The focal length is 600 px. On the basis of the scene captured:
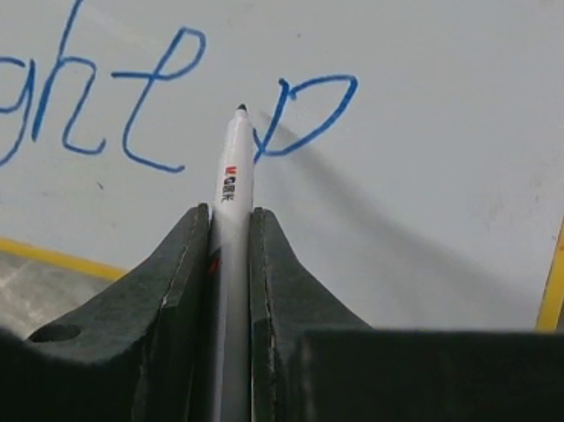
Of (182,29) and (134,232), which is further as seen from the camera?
(134,232)

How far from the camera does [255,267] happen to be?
0.109 metres

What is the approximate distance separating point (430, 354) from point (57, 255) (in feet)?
0.759

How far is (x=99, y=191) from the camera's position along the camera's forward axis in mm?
231

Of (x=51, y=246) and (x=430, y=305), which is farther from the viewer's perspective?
(x=51, y=246)

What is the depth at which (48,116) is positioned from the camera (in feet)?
0.746

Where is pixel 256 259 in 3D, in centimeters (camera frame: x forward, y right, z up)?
(11.2, -0.5, -0.9)

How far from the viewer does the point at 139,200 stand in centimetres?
22.7

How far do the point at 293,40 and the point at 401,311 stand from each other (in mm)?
101

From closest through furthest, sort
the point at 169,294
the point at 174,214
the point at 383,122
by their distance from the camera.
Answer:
the point at 169,294 → the point at 383,122 → the point at 174,214

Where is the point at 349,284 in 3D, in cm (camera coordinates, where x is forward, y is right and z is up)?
(21.6, 2.4, -2.5)

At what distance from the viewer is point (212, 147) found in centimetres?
21.4

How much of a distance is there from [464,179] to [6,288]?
0.394 meters

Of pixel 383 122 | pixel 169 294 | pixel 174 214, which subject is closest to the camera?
pixel 169 294

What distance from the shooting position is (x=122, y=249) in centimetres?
23.5

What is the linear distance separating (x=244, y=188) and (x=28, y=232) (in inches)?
5.25

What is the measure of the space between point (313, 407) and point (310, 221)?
7.07 inches

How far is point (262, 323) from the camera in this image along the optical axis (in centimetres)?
8.4

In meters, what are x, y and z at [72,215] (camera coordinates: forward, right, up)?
(0.236, -0.084, -0.002)

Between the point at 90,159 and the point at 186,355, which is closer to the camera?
the point at 186,355

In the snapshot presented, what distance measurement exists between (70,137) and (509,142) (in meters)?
0.158

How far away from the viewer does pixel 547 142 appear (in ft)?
0.618

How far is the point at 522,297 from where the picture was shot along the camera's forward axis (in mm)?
204
